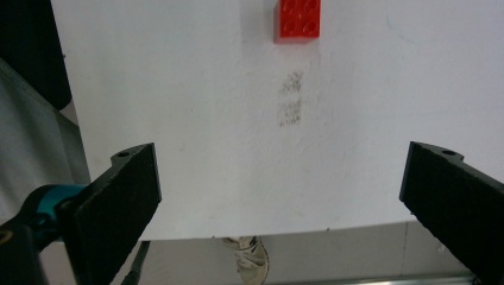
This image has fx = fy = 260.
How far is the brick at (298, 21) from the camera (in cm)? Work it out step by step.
Real size ≈ 3.5 cm
Edge pixels: (275, 21), (319, 21)
Size in pixels = 319 - 275 = 44 px
Distance from the camera = focal length · real size / size in pixels = 260 · 3.5 / 44 = 20.7 cm
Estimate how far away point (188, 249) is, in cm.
97.4
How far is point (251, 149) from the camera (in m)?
0.27
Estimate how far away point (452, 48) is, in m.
0.26
